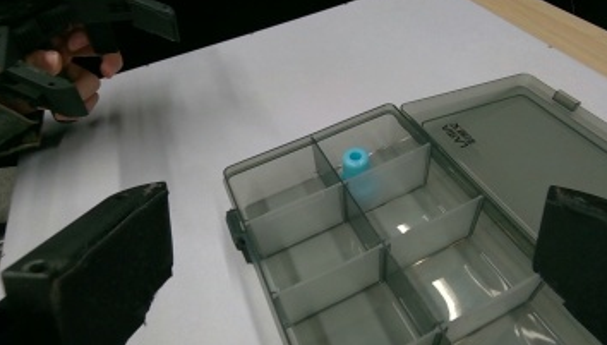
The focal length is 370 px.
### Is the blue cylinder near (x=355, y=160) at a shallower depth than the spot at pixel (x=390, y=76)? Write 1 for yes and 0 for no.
1

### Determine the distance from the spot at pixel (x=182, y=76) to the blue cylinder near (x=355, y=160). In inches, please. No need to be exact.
Around 10 in.

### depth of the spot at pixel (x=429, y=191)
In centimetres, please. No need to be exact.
Around 26 cm.

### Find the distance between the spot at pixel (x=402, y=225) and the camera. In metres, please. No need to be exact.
Close to 0.25 m.

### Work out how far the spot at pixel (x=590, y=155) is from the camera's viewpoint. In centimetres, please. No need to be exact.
I'd say 26 cm.

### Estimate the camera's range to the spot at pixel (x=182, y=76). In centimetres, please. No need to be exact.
Around 41 cm.

